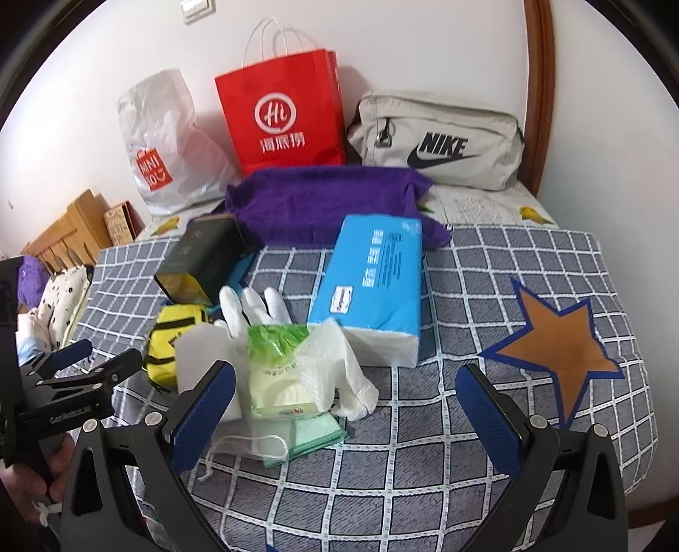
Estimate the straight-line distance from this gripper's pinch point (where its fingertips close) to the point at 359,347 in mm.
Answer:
82

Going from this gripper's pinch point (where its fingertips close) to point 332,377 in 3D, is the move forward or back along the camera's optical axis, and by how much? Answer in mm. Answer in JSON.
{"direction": "forward", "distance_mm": 47}

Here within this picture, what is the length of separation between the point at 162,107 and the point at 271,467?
59.3 centimetres

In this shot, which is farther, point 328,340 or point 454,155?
point 454,155

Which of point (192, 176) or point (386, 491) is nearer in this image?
point (386, 491)

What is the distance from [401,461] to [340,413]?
0.061 metres

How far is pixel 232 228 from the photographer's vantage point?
321 millimetres

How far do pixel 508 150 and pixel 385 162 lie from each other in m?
0.256

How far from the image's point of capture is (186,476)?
0.515ft

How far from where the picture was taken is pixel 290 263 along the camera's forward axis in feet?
1.082

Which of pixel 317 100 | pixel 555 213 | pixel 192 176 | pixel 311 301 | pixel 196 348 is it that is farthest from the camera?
pixel 555 213

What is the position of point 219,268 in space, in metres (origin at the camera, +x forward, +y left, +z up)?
(0.300, 0.157, 0.026)

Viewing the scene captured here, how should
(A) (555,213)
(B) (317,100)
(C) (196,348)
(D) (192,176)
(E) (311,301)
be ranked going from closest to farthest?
(C) (196,348) → (E) (311,301) → (B) (317,100) → (D) (192,176) → (A) (555,213)

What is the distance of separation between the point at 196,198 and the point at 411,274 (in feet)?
1.625

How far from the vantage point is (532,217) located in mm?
367

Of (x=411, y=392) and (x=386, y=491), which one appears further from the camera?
(x=411, y=392)

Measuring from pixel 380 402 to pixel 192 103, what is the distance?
614 millimetres

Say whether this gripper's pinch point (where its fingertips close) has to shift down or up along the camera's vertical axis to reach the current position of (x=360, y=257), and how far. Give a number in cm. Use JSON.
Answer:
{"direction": "up", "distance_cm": 6.4}

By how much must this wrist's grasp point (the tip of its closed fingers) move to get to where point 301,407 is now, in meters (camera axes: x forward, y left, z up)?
(0.037, 0.031, -0.046)

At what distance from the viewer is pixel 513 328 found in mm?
228

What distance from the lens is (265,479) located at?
16.3cm

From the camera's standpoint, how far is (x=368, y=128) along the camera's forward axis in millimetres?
442

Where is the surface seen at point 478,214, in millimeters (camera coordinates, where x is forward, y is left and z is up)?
(378, -221, 122)

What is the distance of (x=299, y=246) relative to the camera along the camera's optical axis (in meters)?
0.348

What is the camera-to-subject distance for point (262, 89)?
370mm

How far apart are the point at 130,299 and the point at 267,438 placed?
1.109 feet

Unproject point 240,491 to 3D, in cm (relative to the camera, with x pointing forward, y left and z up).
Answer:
(15.3, 8.5, -16.6)
